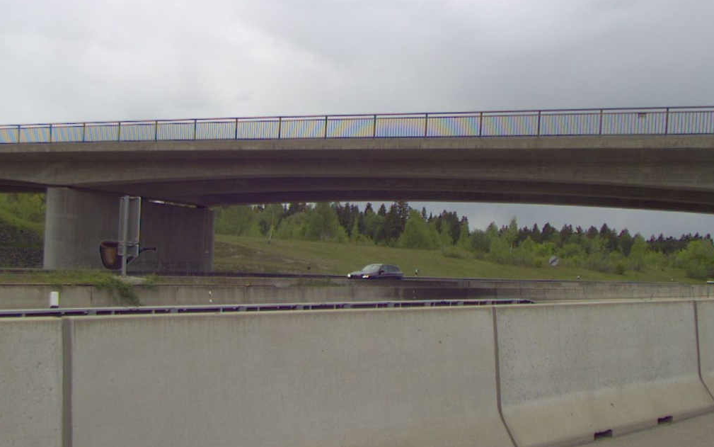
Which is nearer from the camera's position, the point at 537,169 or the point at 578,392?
the point at 578,392

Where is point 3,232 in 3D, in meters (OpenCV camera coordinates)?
(-30.60, 0.67, 57.60)

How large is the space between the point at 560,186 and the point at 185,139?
20.2 meters

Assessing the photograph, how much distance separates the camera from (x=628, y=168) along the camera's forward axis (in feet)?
107

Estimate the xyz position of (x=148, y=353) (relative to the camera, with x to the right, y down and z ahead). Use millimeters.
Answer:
(-1160, 690, 3760)

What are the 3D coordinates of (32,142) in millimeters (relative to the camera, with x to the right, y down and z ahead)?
(-19574, -4741, 40658)

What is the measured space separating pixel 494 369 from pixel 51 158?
41.9m

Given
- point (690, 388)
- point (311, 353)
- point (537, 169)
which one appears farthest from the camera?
point (537, 169)

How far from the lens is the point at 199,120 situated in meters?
37.1

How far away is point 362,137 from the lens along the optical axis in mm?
34367

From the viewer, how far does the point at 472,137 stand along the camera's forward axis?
35.5 m

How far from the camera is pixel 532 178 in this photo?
3397 centimetres

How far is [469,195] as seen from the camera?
44874 mm

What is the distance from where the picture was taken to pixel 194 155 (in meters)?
38.7

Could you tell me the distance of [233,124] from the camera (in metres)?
36.5

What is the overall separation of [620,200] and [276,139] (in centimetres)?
2031

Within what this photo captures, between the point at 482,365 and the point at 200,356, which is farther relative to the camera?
the point at 482,365

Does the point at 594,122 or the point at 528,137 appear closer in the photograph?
the point at 594,122

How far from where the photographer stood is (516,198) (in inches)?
1735

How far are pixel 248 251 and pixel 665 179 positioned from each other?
4410 centimetres

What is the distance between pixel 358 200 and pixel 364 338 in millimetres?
43102

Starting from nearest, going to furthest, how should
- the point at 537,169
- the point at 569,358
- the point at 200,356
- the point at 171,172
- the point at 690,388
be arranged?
1. the point at 200,356
2. the point at 569,358
3. the point at 690,388
4. the point at 537,169
5. the point at 171,172

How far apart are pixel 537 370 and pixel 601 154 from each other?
28.1 m
